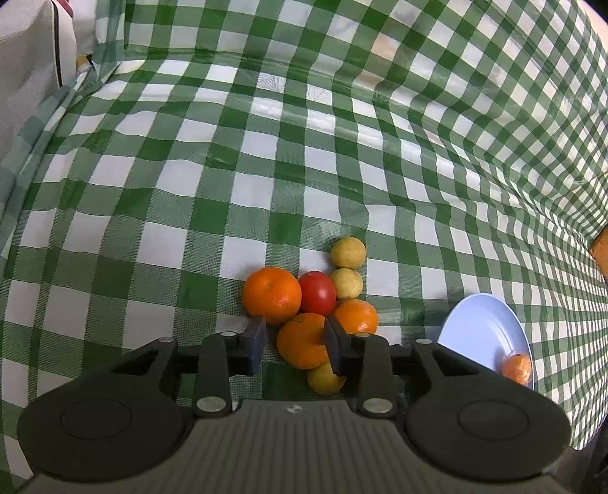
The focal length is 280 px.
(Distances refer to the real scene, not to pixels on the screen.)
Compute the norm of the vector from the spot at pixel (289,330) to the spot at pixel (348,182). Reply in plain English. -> The Euclidean distance from the spot at pixel (289,330) to the spot at pixel (348,182) measures 16.1cm.
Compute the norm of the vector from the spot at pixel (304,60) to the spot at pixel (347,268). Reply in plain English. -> The Euclidean distance from the spot at pixel (304,60) to the spot at pixel (347,268) measures 26.7cm.
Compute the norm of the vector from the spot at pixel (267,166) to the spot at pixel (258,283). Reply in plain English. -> The Euclidean distance from the spot at pixel (267,166) to the spot at pixel (258,283) measures 11.8cm.
